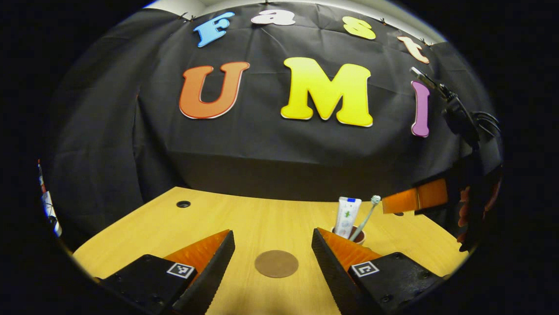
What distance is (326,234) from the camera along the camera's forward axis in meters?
0.12

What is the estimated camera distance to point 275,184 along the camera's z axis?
532 mm

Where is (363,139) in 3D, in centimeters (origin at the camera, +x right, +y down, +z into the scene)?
(30.3, -7.8, 50.1)

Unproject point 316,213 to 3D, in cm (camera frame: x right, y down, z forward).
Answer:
(11.9, 20.0, 45.4)

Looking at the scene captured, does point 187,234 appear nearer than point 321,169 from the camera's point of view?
Yes

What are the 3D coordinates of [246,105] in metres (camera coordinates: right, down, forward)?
(-0.118, -0.216, 0.530)

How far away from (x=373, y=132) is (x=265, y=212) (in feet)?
1.62

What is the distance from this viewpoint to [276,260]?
0.23 meters

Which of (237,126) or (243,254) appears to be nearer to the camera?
(243,254)

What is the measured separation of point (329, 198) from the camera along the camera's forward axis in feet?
1.74

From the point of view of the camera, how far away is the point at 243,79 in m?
0.53

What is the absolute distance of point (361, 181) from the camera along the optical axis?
1.699ft

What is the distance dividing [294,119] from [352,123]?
0.21 metres

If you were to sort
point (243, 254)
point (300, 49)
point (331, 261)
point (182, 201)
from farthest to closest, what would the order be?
point (300, 49)
point (182, 201)
point (243, 254)
point (331, 261)

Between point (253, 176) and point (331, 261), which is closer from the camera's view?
point (331, 261)

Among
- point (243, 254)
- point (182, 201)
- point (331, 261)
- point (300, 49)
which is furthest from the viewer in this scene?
point (300, 49)

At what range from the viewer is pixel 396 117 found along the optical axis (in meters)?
0.48

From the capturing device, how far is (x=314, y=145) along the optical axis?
516 mm

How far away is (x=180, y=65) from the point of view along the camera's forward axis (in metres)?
0.50

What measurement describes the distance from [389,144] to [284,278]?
1.947ft

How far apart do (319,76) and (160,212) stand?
0.73 m

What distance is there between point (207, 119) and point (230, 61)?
1.026 ft

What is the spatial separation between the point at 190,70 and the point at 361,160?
835 mm
